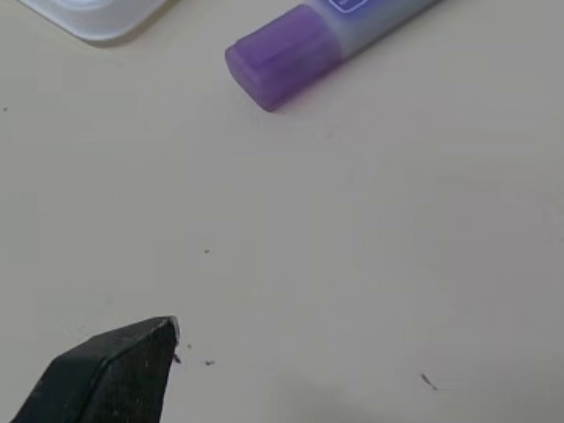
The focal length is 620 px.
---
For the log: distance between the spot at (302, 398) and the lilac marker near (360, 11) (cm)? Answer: ~13.8 cm
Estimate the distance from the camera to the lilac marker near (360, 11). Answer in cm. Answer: ~21.9 cm
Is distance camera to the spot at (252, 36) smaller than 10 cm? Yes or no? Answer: no
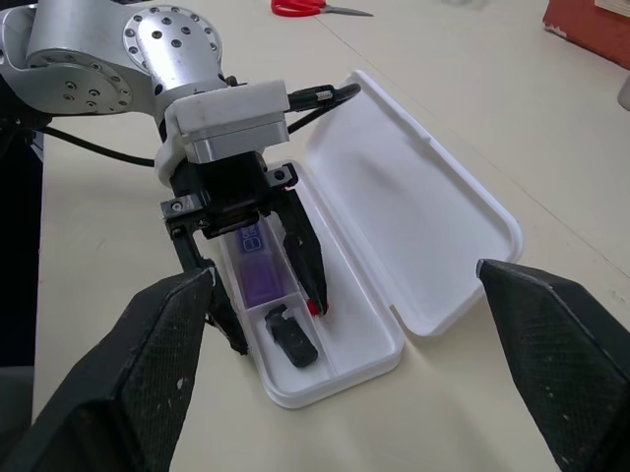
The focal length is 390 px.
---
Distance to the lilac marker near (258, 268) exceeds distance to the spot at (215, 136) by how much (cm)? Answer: ~10.7 cm
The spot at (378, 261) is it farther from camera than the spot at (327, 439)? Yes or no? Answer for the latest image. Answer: yes
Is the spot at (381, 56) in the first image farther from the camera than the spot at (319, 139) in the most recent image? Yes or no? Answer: no
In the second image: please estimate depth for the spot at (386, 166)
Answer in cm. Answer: ~26.6 cm
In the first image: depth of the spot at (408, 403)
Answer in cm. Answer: ~13.8 cm
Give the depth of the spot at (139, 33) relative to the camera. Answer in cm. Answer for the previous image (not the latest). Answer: ~25.4 cm
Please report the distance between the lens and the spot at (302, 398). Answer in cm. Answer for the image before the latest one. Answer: ~14.3 cm
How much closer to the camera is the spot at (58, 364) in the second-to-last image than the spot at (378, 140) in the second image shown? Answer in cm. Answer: 19.6 cm
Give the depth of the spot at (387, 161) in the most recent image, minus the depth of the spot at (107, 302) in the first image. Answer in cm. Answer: 7.9 cm
